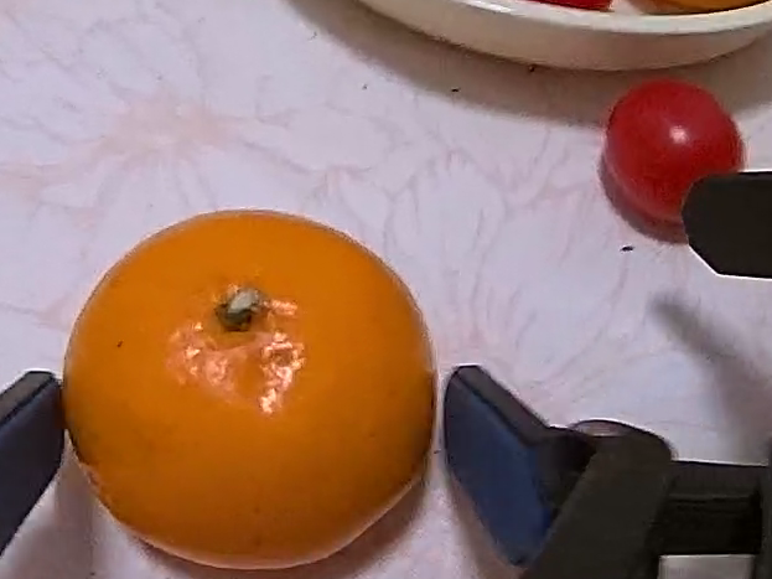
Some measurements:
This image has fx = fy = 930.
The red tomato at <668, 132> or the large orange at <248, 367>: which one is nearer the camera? The large orange
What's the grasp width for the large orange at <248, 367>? 5.5 cm
